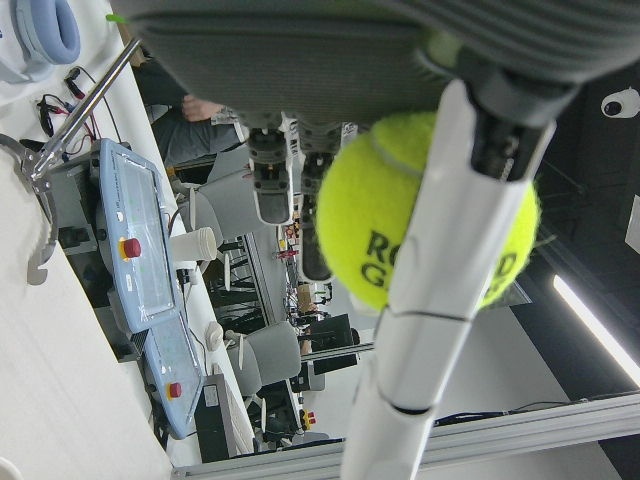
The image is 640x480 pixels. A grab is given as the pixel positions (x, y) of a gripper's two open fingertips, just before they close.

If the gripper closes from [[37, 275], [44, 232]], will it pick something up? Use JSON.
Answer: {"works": false, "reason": "too_narrow"}

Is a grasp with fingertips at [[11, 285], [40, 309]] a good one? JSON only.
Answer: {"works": false, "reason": "misses"}

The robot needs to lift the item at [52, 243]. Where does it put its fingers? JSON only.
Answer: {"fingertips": [[27, 234], [52, 270]]}

